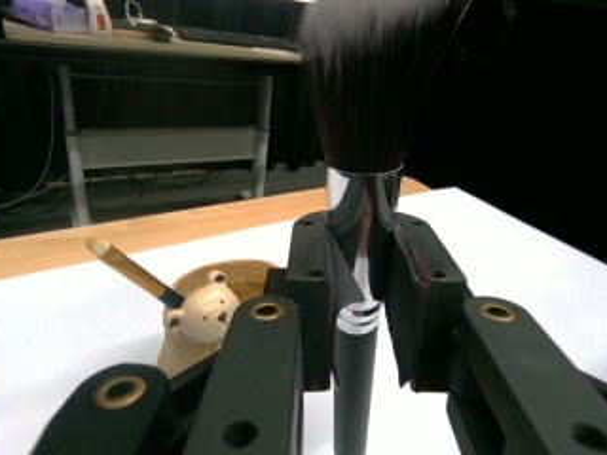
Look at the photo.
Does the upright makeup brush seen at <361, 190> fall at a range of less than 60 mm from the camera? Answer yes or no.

no

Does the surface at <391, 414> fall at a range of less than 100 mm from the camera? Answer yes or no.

no

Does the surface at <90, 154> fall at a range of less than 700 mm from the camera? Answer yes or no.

no

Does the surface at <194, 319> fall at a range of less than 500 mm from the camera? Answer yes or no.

yes

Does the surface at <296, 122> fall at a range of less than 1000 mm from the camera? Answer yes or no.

no

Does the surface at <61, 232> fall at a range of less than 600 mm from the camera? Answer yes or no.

yes

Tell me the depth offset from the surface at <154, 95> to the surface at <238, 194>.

about 570 mm

